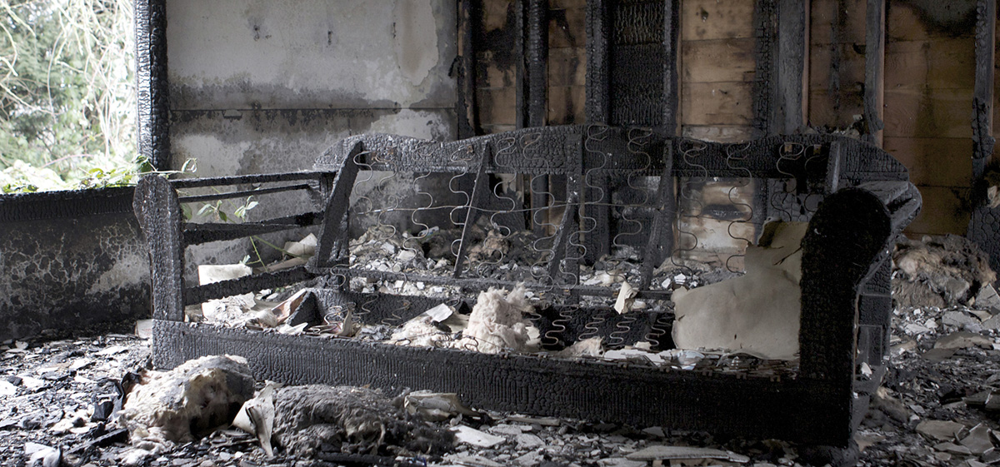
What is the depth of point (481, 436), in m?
2.805
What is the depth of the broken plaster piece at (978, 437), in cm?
277.9
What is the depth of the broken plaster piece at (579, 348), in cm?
345.5
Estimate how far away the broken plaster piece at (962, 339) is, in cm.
412.5
